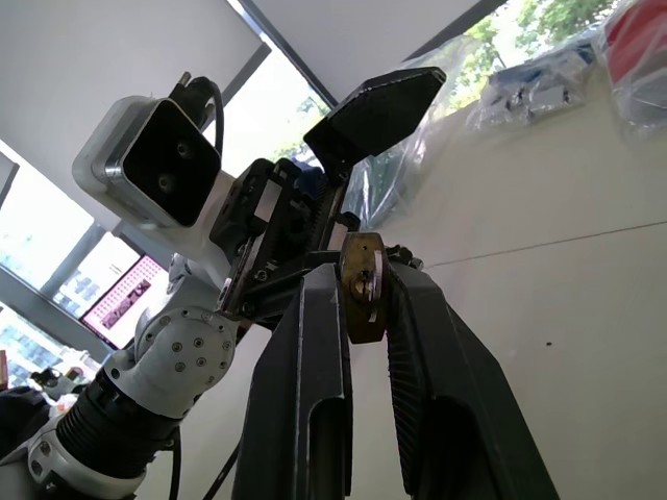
- Which is further off, the point at (45, 442) or the point at (113, 192)? Answer in a sentence.
- It would be the point at (45, 442).
- For this image, determine the depth of the point at (147, 358). Measure in centimetres. Answer in a sentence.
- I'd estimate 21 centimetres.
- How far into the scene is the point at (82, 155), counting from the camera? Measure in centimetres. Answer in a sentence.
- The point at (82, 155) sits about 15 centimetres away.
- Find the real distance, not the image one, between the point at (376, 189) and the point at (199, 394). Measure in centimetres. Tell me briefly.
- Straight line: 39 centimetres.
- What is the distance between the point at (82, 155) and the point at (147, 358), measured point to point? Measure in centimetres. Tell me briefly.
- Around 11 centimetres, point to point.
